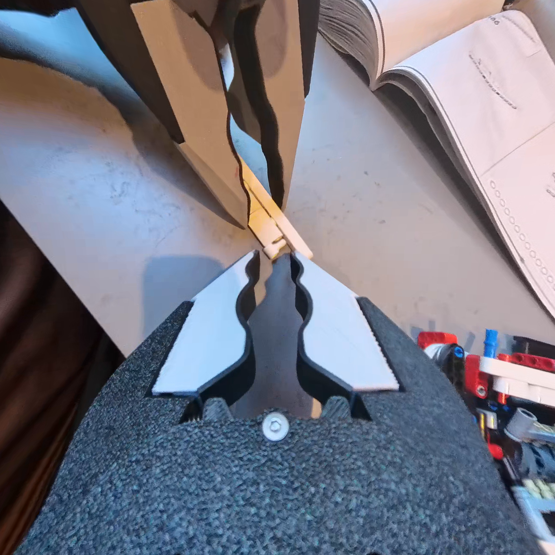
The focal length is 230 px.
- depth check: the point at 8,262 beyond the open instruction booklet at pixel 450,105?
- nope
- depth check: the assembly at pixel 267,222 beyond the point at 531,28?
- nope
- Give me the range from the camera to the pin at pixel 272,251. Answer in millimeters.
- 158 millimeters
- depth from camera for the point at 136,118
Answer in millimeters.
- 167 millimeters
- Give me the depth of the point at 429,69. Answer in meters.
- 0.180 meters
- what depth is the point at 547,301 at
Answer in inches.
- 7.2 inches
